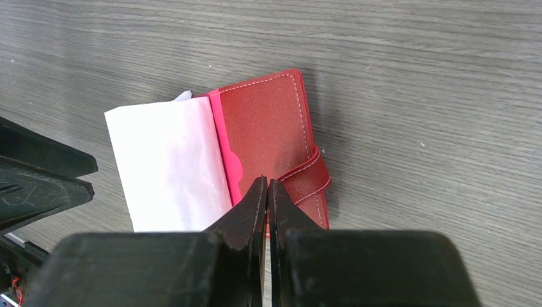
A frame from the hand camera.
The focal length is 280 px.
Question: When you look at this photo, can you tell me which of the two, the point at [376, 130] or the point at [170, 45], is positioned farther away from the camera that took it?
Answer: the point at [170, 45]

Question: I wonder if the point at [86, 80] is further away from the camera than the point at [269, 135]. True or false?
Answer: true

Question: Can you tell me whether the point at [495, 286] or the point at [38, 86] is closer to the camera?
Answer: the point at [495, 286]

